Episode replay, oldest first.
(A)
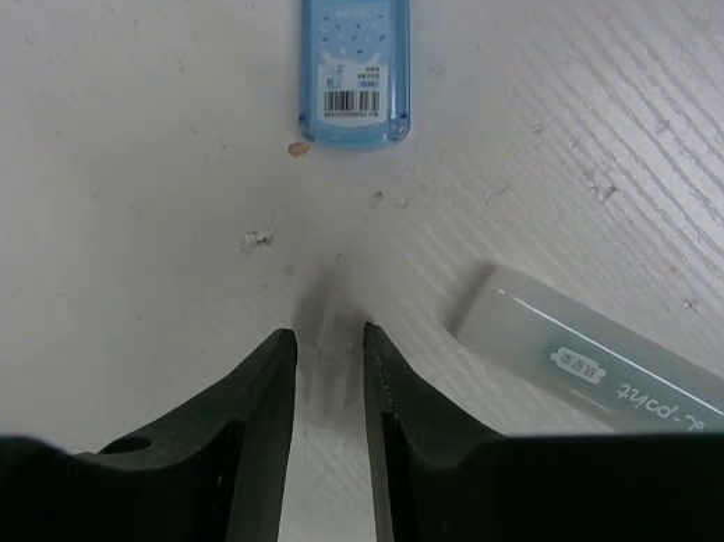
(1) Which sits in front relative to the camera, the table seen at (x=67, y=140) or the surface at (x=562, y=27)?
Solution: surface at (x=562, y=27)
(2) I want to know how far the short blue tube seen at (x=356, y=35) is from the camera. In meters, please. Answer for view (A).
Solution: 0.126
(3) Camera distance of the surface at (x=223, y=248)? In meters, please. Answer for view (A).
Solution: 0.153
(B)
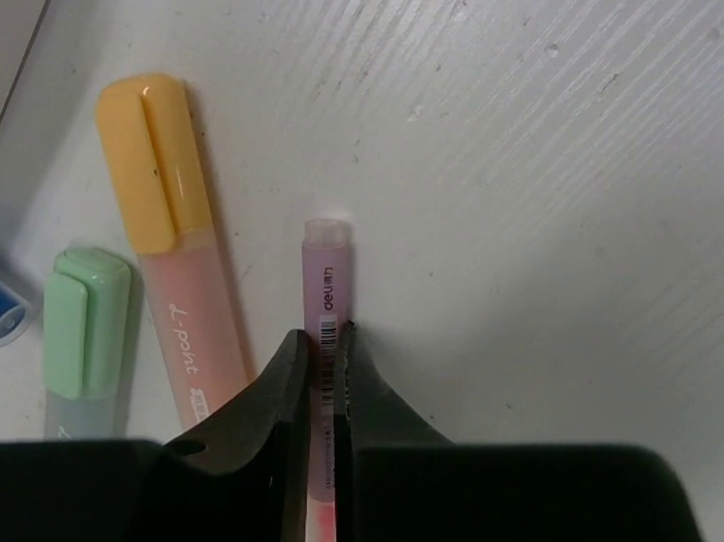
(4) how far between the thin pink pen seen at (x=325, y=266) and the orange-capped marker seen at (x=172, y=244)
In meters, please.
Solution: 0.040
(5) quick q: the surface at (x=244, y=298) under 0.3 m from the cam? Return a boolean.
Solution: true
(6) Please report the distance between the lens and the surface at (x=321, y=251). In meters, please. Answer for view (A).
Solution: 0.149
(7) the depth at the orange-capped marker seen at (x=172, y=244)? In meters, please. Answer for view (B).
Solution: 0.140
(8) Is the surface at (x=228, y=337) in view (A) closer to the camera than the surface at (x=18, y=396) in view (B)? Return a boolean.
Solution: true
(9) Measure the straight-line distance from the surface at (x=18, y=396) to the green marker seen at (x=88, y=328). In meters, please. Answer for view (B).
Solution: 0.067
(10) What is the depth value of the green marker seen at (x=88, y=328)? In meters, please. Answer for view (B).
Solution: 0.158
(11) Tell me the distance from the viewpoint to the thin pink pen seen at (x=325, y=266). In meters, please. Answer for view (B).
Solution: 0.140
